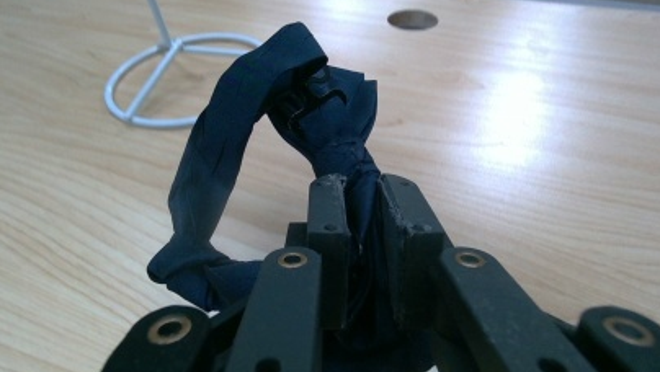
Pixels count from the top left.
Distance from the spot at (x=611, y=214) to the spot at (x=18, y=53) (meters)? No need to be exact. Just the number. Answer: 0.49
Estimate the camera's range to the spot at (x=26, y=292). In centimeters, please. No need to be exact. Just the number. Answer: 17
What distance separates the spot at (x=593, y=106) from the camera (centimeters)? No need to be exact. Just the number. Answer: 24
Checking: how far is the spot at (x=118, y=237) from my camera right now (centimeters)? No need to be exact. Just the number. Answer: 19
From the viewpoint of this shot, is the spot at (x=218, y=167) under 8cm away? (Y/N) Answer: N.
